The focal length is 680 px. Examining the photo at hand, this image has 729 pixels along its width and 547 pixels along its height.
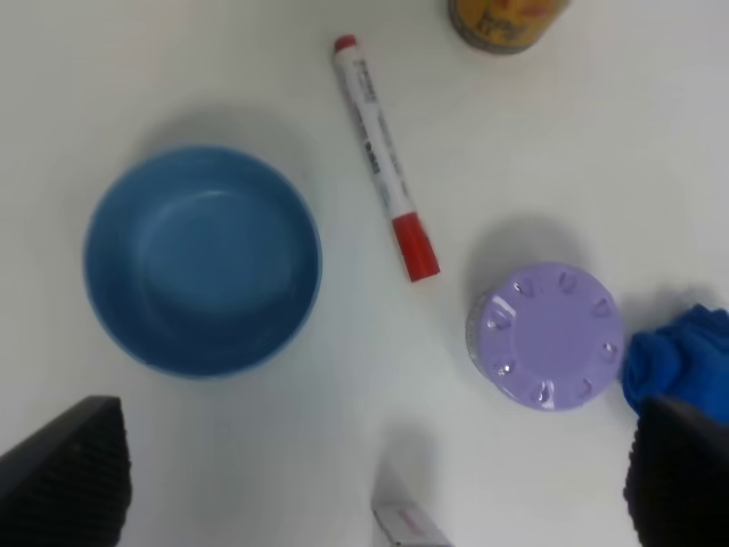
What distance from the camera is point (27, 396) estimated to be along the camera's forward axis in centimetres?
35.6

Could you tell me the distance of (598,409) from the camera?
1.294ft

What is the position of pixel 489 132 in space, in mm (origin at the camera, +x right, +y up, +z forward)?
(74, 85, 401)

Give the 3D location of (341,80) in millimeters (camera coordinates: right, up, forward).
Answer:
(-12, 113, 393)

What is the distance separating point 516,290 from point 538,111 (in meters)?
0.12

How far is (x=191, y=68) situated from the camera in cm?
38.0

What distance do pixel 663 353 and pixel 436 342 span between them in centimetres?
12.3

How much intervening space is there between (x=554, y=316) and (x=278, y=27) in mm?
221

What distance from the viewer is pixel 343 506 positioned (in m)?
0.37

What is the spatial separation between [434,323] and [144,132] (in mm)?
190

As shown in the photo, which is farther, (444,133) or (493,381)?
(444,133)

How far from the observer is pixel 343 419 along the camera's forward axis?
0.38 meters

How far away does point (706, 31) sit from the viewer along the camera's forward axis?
1.397 feet

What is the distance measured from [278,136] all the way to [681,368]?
256mm

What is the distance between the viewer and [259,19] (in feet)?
1.28

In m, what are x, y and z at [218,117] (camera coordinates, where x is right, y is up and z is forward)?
(-0.079, 0.088, 0.381)

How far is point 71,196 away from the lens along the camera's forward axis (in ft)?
1.20

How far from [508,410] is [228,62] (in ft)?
0.82

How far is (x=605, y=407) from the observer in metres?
0.40
